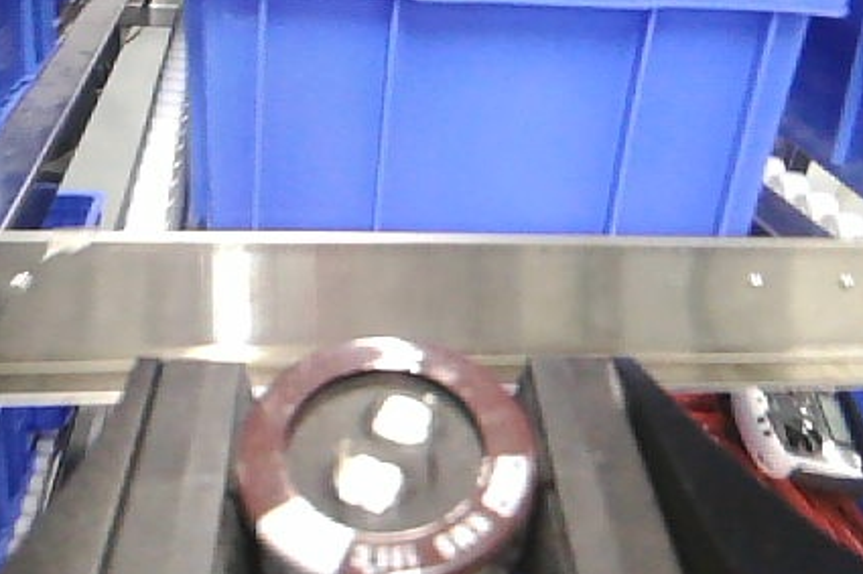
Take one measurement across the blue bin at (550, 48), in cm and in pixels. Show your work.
Actual size ≈ 33.1 cm
Opposite edges: (189, 45), (796, 51)
Apparent size = √((796 - 189)² + (51 - 45)²) = 607 px
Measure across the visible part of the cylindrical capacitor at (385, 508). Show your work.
Actual size ≈ 2.5 cm
Opposite edges: (244, 508), (528, 508)
Apparent size = 528 - 244 = 284 px
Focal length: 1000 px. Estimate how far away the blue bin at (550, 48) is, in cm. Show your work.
Depth = focal length × actual size / apparent size = 1000 × 33.1 / 607 = 54.5 cm
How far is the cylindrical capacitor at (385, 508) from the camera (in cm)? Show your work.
Depth = focal length × actual size / apparent size = 1000 × 2.5 / 284 = 8.8 cm
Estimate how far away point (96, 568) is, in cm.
7.9
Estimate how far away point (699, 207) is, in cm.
59.1
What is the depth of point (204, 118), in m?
0.530
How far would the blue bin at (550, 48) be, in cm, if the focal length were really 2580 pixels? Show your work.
Depth = focal length × actual size / apparent size = 2580 × 33.1 / 607 = 140.7 cm
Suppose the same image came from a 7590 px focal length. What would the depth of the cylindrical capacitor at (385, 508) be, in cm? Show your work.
Depth = focal length × actual size / apparent size = 7590 × 2.5 / 284 = 66.8 cm
